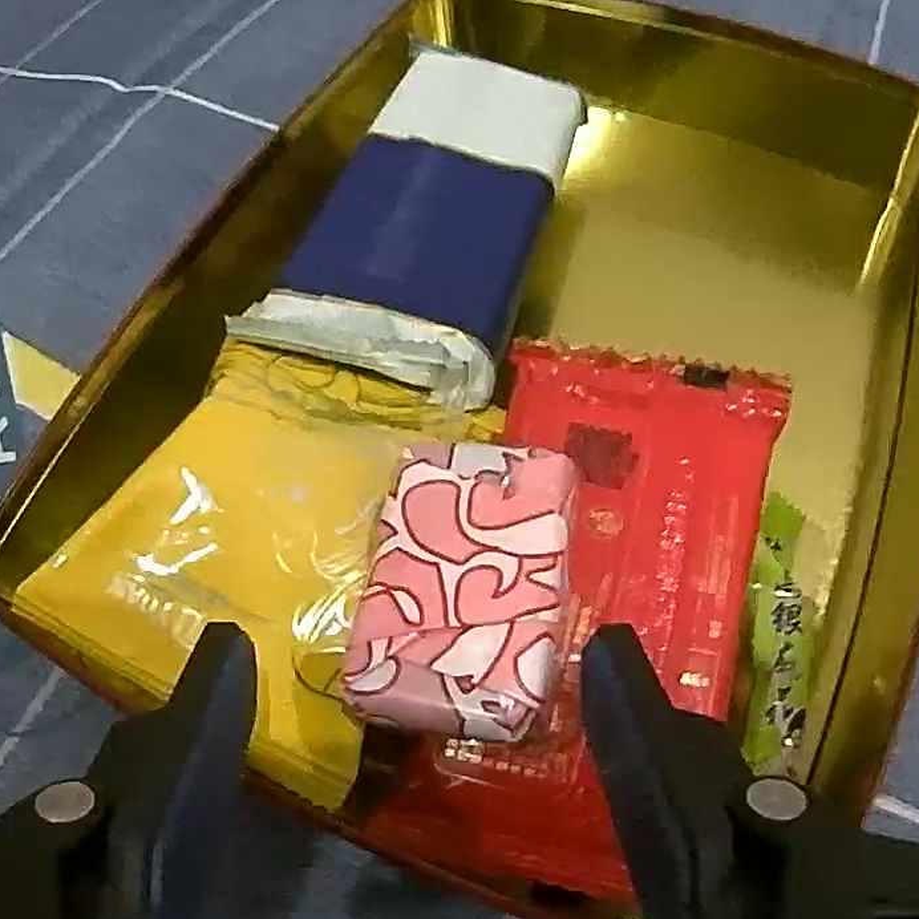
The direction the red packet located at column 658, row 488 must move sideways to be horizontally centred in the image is left.
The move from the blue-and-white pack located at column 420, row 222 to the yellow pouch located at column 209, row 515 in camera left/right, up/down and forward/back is 4 cm to the left, 7 cm down and 4 cm back.
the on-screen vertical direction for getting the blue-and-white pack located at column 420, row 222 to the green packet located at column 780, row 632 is down
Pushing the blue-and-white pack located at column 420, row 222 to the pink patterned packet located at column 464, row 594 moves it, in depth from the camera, closer
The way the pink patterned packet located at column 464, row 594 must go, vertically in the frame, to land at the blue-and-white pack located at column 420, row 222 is up.
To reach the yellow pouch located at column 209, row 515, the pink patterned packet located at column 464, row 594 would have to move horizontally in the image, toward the left.
